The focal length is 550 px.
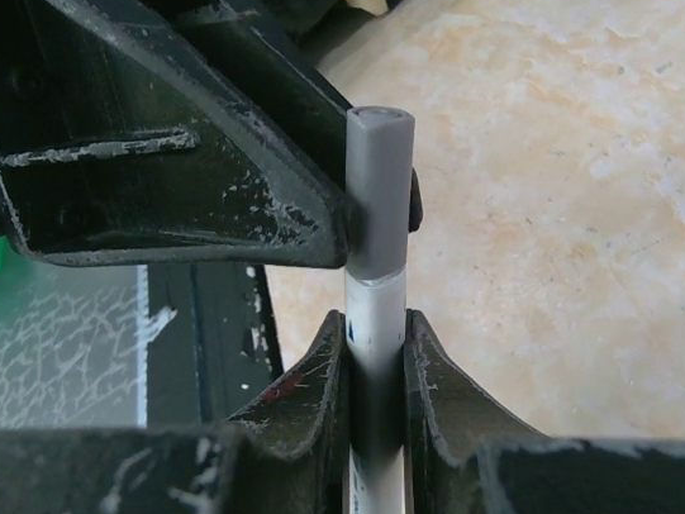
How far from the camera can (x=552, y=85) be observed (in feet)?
1.175

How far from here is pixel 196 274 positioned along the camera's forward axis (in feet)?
1.573

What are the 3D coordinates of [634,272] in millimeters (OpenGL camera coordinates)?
(155, -8, -275)

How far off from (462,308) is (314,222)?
9.84 inches

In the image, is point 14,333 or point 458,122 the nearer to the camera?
point 458,122

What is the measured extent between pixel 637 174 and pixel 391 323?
0.252m

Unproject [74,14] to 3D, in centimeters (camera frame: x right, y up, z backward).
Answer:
(-4.6, 4.2, -9.9)

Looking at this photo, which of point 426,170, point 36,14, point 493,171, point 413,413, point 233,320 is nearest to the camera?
point 413,413

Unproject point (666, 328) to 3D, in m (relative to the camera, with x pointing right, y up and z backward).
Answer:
(0.160, -0.035, -0.254)

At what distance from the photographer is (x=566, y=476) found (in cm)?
3.2

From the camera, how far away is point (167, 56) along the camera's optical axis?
0.312ft

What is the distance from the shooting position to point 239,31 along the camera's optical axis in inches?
4.69

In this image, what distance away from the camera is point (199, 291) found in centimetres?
46.8

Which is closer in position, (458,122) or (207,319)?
(458,122)

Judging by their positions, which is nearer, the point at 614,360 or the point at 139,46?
the point at 139,46

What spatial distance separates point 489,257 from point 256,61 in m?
0.240

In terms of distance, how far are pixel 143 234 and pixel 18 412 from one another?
20.26 inches

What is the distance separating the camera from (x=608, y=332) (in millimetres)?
270

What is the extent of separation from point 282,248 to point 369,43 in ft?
1.459

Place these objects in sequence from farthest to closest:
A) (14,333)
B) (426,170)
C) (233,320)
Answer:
(14,333) > (233,320) > (426,170)

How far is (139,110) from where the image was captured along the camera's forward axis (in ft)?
0.340

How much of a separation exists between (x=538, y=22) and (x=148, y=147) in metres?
0.371

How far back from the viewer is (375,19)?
0.507 meters
